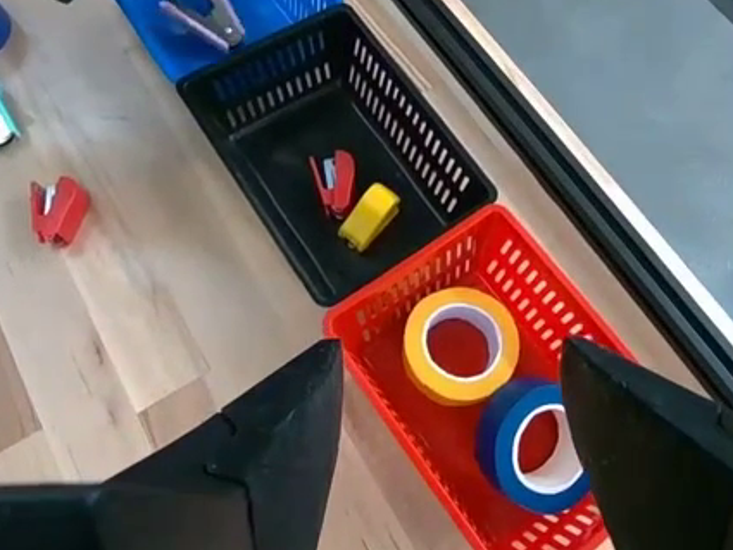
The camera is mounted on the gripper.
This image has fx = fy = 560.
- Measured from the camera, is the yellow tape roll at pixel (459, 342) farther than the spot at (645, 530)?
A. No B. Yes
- B
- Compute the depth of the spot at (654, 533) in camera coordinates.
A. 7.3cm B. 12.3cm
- A
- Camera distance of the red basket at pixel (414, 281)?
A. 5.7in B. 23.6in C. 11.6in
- C
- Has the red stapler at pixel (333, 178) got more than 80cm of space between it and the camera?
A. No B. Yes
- A
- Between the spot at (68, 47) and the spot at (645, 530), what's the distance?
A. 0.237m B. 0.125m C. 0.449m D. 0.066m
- C
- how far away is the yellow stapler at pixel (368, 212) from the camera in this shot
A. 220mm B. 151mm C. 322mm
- C
